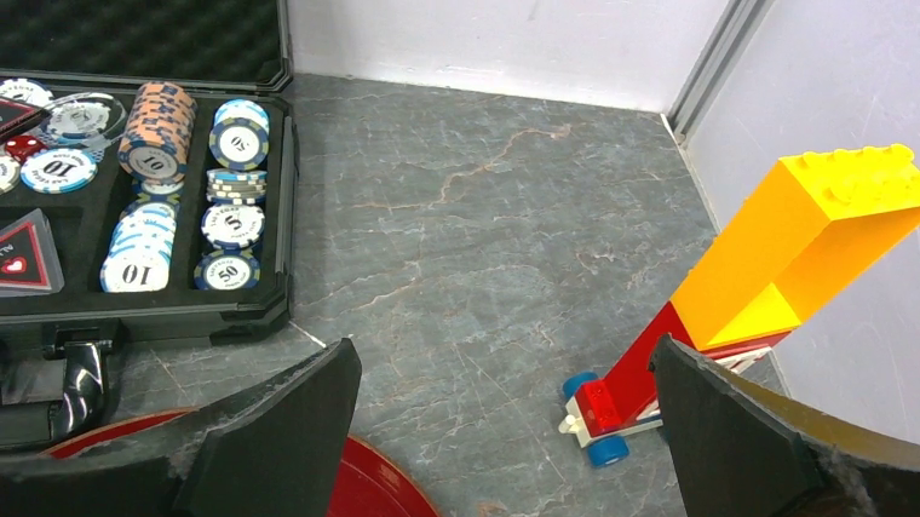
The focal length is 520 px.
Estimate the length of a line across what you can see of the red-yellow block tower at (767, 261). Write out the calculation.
True span ≈ 24.8 cm
Endpoints: (565, 433), (905, 145)
Span in pixels = √((905 - 565)² + (433 - 145)²) = 446 px
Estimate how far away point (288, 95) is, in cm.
51.2
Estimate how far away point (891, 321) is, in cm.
39.2
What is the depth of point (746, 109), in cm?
56.4
